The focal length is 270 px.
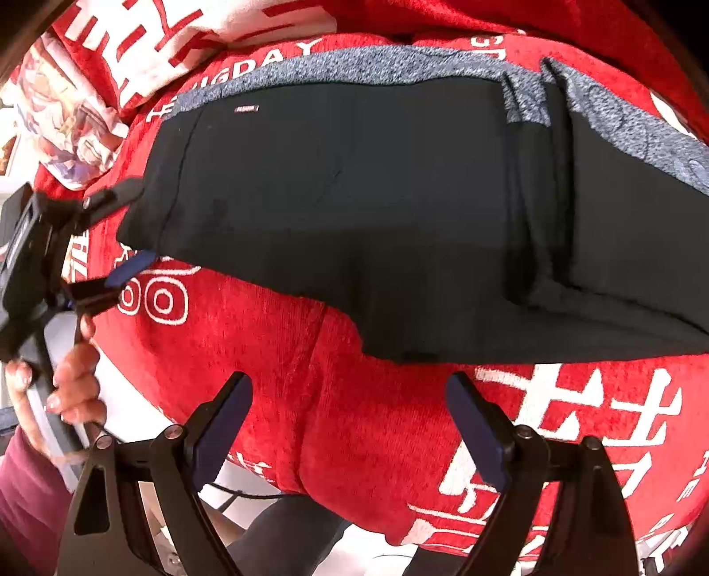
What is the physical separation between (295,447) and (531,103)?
28.5 centimetres

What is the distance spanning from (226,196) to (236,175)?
1.6 cm

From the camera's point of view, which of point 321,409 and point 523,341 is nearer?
point 523,341

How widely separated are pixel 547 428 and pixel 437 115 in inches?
7.64

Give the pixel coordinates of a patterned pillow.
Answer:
[66, 124]

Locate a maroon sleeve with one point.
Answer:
(22, 487)

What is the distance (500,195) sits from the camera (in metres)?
0.114

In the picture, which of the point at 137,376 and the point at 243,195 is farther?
the point at 137,376

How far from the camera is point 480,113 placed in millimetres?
116

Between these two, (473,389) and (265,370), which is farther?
(265,370)

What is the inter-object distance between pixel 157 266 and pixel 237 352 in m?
0.133

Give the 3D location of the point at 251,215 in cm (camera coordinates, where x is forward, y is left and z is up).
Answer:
(16.2, 6.3, 5.6)

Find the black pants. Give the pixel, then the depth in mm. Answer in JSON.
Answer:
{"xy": [354, 198], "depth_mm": 142}

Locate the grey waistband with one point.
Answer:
[354,65]

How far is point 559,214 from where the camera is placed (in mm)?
102

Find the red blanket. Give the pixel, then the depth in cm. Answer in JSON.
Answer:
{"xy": [354, 421], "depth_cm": 16.9}

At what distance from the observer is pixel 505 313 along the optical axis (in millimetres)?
116

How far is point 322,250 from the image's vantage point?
5.91 inches

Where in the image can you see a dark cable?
[248,496]

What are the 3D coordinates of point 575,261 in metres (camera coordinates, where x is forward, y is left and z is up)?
(0.099, -0.111, 0.020)

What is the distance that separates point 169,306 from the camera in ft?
0.716

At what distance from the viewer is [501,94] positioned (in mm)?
110

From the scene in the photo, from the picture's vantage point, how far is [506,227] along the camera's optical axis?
0.115m
